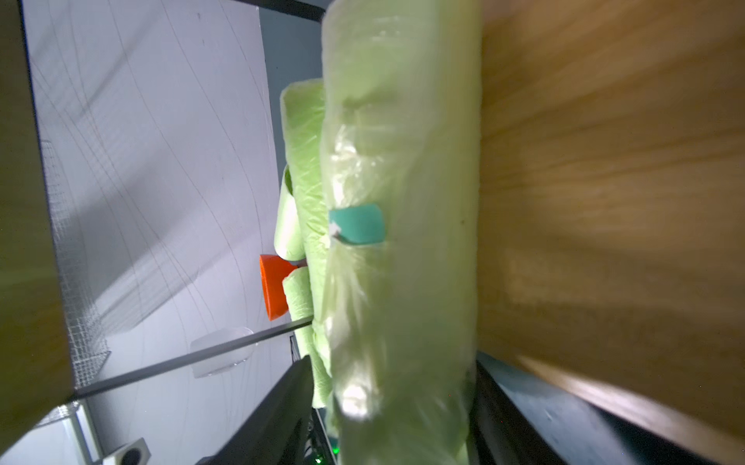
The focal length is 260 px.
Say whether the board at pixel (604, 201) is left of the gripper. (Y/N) N
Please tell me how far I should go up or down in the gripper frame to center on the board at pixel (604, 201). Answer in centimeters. Estimate: 6.4 centimeters up.
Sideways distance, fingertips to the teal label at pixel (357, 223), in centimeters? Just about 1.0 centimeters left.
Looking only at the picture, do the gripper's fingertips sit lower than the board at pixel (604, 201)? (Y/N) Y.
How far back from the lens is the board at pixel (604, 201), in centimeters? The depth is 6.6 centimeters.
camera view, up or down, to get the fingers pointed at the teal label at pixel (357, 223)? Head up to aim at the teal label at pixel (357, 223).
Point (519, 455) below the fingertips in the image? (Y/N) Y.
